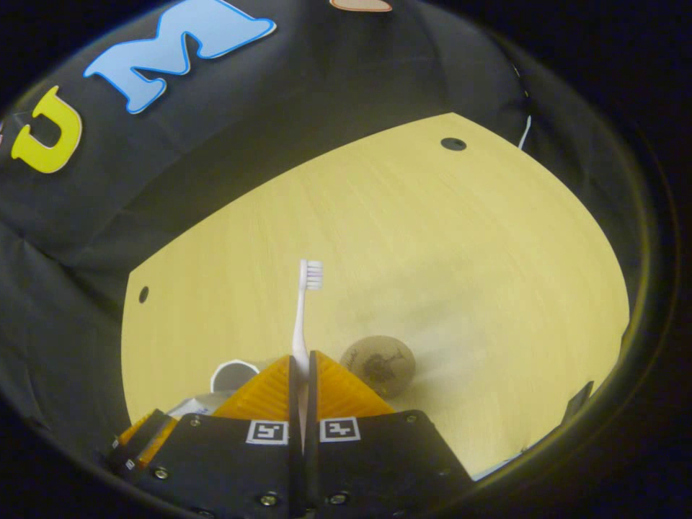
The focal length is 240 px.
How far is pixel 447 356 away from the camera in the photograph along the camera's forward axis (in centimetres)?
24.1

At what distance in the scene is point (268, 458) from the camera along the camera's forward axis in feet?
0.147

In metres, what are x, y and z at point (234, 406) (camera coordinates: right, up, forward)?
(-0.044, -0.072, 0.075)

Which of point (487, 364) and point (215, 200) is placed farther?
point (215, 200)

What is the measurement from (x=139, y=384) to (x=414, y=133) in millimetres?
959

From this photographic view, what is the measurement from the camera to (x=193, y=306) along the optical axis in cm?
41.6

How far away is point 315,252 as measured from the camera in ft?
1.252

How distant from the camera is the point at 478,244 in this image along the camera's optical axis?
0.984 feet

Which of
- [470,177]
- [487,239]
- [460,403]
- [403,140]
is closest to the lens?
[460,403]

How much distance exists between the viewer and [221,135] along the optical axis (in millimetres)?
380

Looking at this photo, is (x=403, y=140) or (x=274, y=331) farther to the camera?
(x=403, y=140)

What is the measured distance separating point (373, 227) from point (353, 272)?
0.089 meters

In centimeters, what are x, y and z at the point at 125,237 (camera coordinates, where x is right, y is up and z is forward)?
(-67.5, 10.5, 50.2)

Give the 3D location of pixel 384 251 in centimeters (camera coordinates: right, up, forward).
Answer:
(5.7, 1.5, 34.3)

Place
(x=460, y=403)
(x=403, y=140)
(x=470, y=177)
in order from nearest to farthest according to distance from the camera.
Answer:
(x=460, y=403) < (x=470, y=177) < (x=403, y=140)

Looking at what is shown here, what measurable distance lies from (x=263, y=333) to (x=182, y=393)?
24.5 centimetres

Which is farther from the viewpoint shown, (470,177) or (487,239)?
(470,177)

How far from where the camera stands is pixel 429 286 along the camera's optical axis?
0.295m

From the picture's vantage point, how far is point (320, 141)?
0.481m

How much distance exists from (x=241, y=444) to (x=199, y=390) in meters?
0.393

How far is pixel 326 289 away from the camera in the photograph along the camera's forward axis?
342 mm

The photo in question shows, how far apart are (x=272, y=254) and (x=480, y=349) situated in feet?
1.212

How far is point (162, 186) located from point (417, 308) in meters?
0.608
